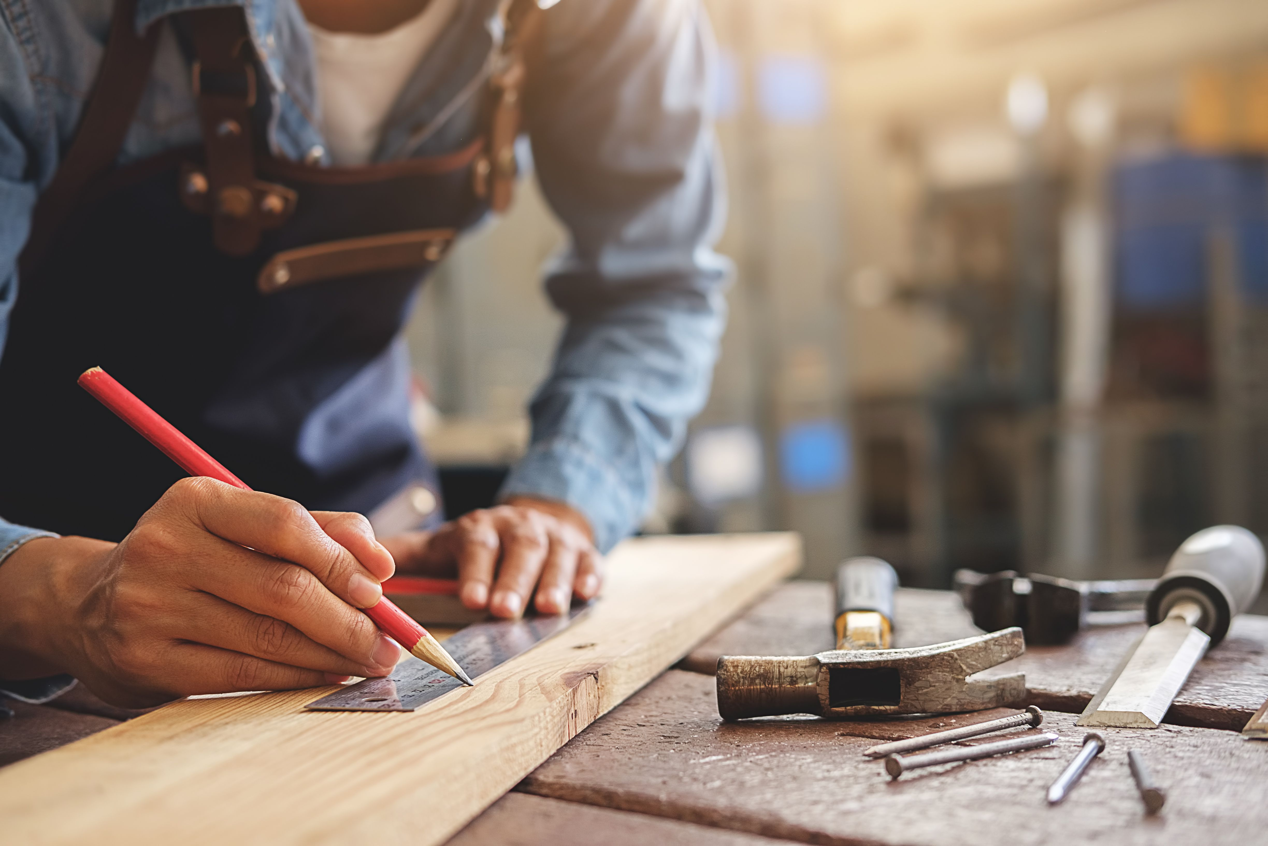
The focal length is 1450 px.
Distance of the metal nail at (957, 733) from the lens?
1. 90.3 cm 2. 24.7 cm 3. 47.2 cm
3. 47.2 cm
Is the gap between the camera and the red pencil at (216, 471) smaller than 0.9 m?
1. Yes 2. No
1. Yes
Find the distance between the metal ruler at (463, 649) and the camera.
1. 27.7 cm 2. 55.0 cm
2. 55.0 cm
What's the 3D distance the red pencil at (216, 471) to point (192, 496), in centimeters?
3.2 cm
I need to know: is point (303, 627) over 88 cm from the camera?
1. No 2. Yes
1. No
